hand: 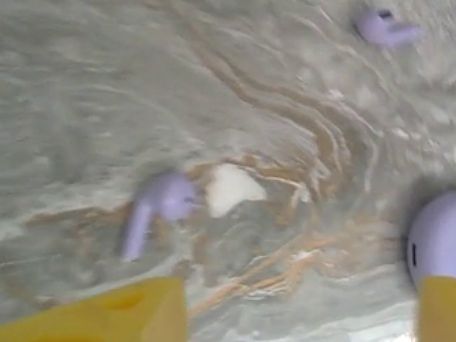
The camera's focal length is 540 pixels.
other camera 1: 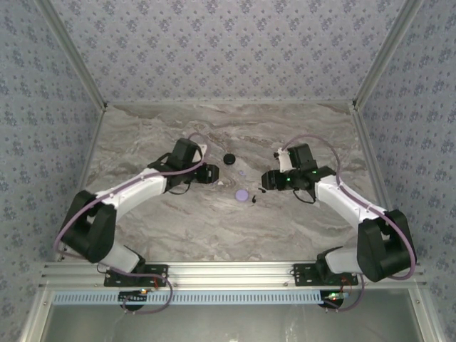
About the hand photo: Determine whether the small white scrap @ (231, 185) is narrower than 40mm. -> Yes.
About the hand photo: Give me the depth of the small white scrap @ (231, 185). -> Roughly 196mm.
